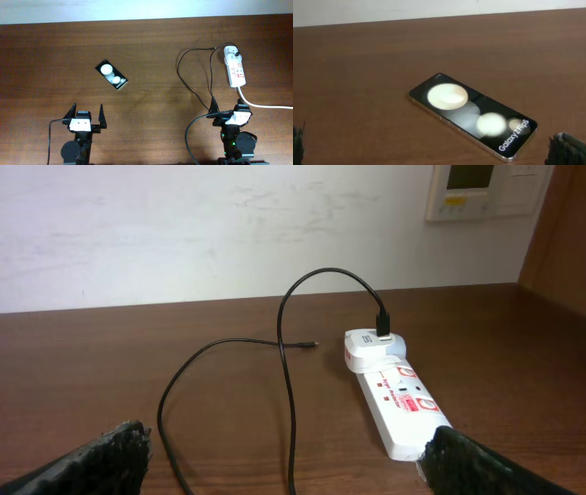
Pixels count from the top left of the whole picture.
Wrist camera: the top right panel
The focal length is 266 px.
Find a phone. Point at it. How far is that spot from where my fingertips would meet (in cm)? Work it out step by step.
Where the fingertips would meet: pixel (427, 145), depth ≈ 9.5 cm
Phone: pixel (472, 114), depth ≈ 33.6 cm
Ahead = object depth − fingertip depth = 33.6 − 9.5 = 24.1 cm
Right of the fingertips ≈ 5.5 cm
Down from the fingertips ≈ 4.6 cm
Distance = √(ahead² + right² + down²) = √(24.1² + 5.5² + 4.6²) = 25.1 cm
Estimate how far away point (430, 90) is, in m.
0.382
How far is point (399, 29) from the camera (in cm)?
58.0
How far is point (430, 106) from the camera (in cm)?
35.5
